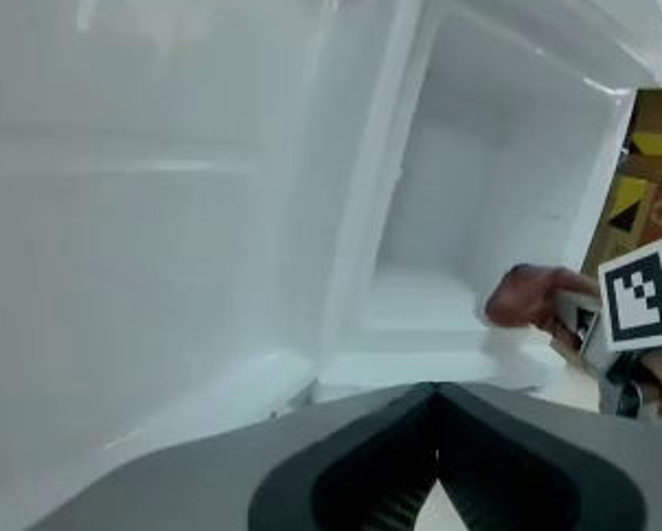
What distance is point (261, 198) from the camera at (m)? Leave out the unit.
0.200
How far is point (200, 400) from where the picture was taken (m)? Leave out the unit.
0.218
How far off is point (137, 253) from whoever took this picture (m)? Leave out the unit.
0.166
Which is further off, point (336, 347) or point (288, 20)?
point (336, 347)
